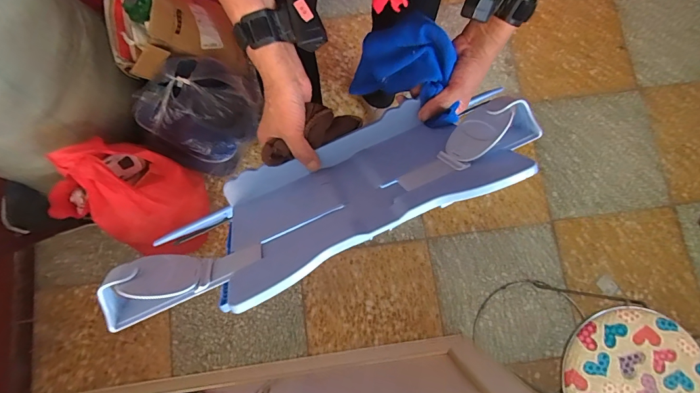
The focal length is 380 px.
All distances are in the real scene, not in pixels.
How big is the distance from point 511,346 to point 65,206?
1298 millimetres

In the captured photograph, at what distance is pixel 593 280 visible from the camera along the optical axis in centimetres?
118.7

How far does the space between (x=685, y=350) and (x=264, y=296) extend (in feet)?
2.811

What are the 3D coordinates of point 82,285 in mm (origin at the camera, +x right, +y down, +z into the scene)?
(-786, 262, 1118)

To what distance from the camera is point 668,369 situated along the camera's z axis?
730 millimetres

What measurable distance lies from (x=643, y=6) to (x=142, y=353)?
2068 mm

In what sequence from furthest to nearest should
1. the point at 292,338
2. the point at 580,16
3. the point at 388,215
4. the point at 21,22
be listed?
1. the point at 580,16
2. the point at 292,338
3. the point at 21,22
4. the point at 388,215

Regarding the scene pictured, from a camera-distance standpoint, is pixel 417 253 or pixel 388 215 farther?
pixel 417 253

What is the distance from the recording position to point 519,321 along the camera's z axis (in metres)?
1.175

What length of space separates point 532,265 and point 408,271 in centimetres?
38.9

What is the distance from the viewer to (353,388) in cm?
104.1

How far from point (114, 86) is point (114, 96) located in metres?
0.028

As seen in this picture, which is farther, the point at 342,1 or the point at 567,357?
the point at 342,1

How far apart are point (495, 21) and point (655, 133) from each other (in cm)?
121.0

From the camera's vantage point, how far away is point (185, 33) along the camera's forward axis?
1022 millimetres

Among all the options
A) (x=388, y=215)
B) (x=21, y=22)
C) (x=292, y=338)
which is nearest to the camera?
(x=388, y=215)

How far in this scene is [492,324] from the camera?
1.168 metres

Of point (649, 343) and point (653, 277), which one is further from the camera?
point (653, 277)

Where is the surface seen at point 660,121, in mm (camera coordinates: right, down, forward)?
(1059, -255, 1291)

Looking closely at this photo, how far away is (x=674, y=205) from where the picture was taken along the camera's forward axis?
49.06 inches

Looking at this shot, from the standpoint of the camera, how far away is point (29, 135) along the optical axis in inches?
32.89

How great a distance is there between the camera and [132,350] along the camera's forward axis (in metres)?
1.122

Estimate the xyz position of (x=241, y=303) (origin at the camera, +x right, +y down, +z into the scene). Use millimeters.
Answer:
(-90, 89, 317)
